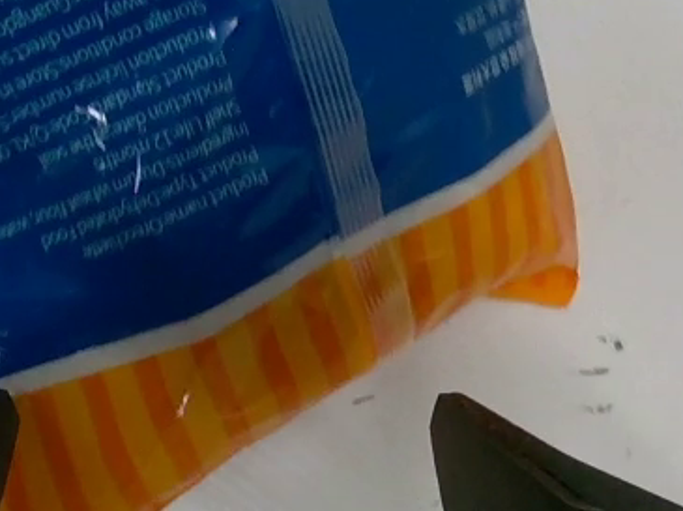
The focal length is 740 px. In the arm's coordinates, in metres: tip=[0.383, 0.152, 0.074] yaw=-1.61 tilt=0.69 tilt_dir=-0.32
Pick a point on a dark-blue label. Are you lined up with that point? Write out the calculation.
Dark-blue label: pixel (30, 85)
Where the gripper would land if lowered vertically: (213, 397)
Offset right in the picture ≈ -0.033 m
Offset up in the picture ≈ 0.063 m
Picture right, in the arm's axes = (cos(yaw), sin(yaw)) = (cos(-1.61), sin(-1.61)) = (-0.039, -0.999)
Picture up, in the arm's axes = (-sin(yaw), cos(yaw)) = (0.999, -0.039)
Move = offset right × picture right + offset up × picture up = -0.033 × (-0.039, -0.999) + 0.063 × (0.999, -0.039) = (0.064, 0.031) m
Goal = tip + move = (0.383, 0.152) + (0.064, 0.031) = (0.447, 0.183) m
Distance to move = √(0.064² + 0.031²) = 0.071 m
Lined up (within 0.02 m)? 0.071 ≥ 0.02, so no
